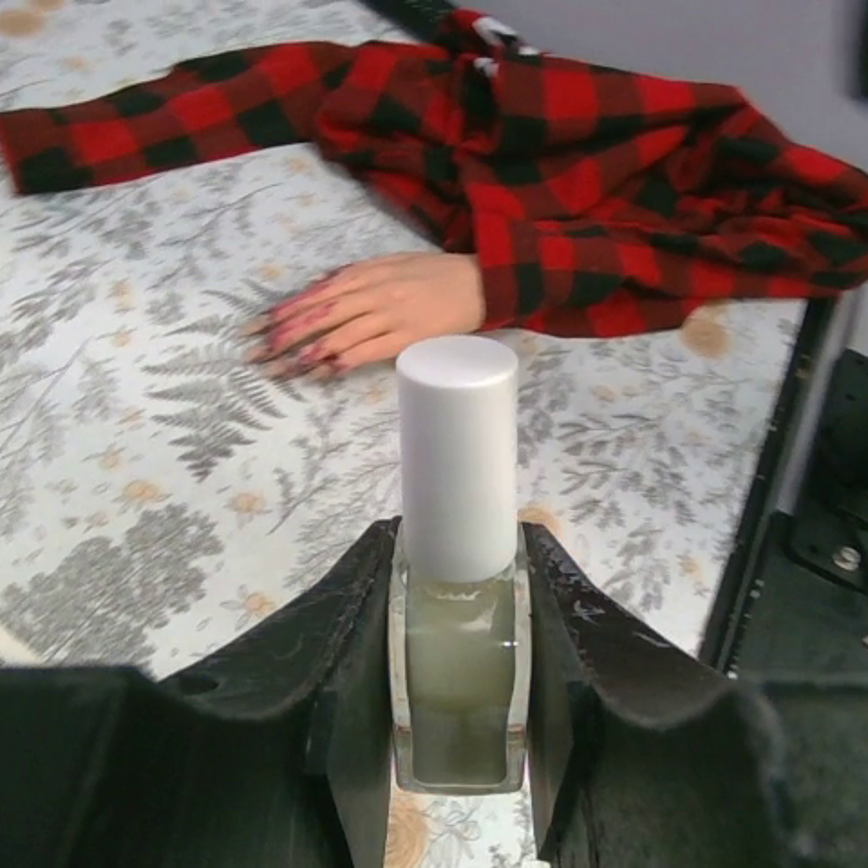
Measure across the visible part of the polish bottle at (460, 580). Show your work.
Actual span ≈ 6.6 cm
Endpoints: (460, 337), (460, 794)
Span in the image = 794 - 337 = 457 px
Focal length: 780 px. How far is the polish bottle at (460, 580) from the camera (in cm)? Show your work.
Depth = focal length · actual span / span in the image = 780 · 6.6 / 457 = 11.3 cm
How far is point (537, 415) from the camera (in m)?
0.517
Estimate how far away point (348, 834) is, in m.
0.083
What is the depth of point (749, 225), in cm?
60.4
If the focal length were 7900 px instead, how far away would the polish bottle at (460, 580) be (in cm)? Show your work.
Depth = focal length · actual span / span in the image = 7900 · 6.6 / 457 = 114.1 cm
